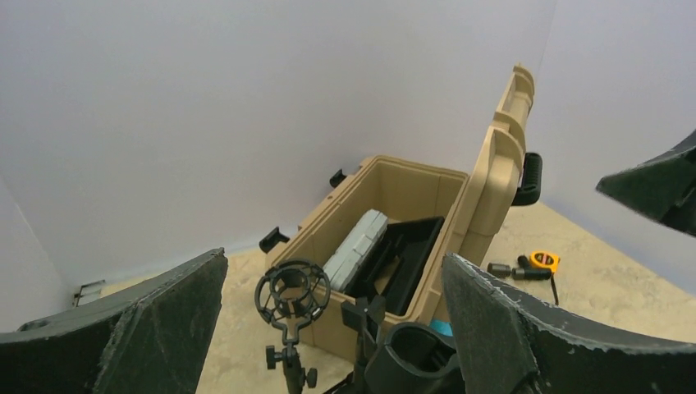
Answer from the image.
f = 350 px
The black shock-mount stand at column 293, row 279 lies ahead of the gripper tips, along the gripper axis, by 6.0 inches.
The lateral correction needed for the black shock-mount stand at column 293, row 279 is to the left.
